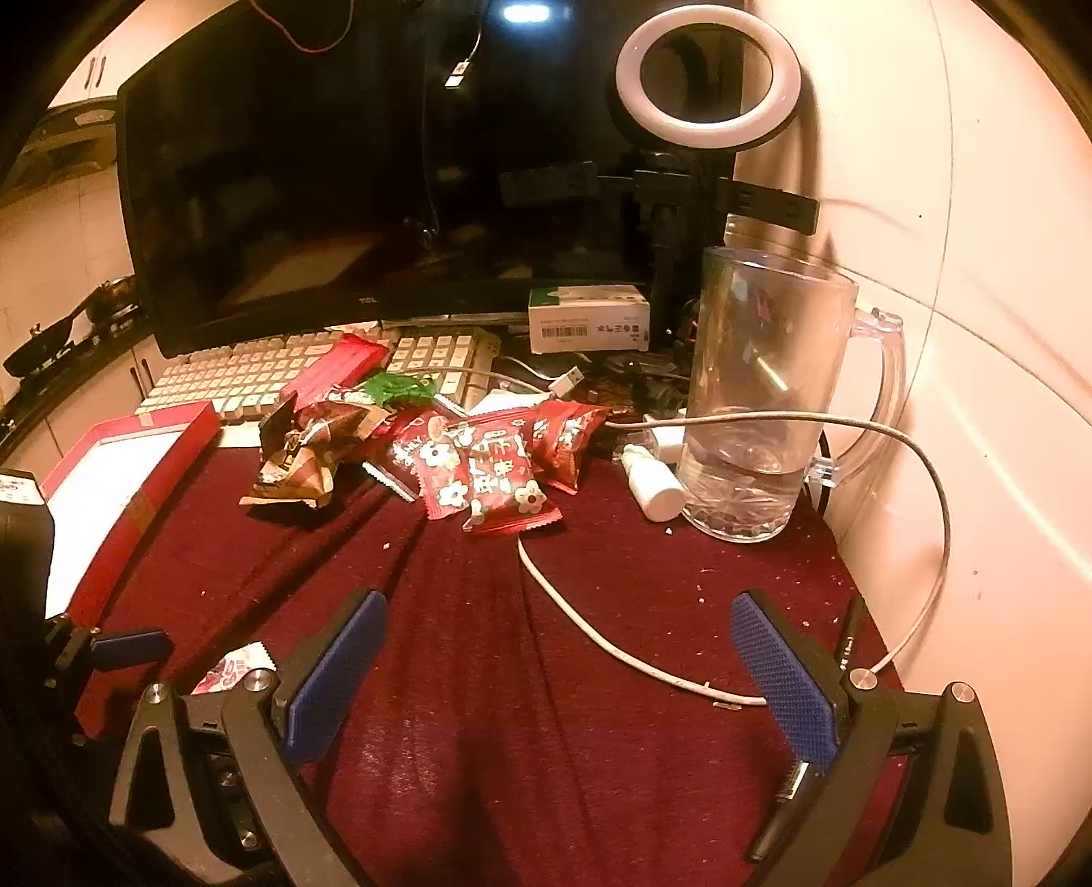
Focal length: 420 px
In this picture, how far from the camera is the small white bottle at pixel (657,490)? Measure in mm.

229 mm

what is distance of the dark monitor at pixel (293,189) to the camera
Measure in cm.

29 cm

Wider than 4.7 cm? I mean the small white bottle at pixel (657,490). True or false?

false

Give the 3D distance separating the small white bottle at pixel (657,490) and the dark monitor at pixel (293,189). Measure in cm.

44 cm

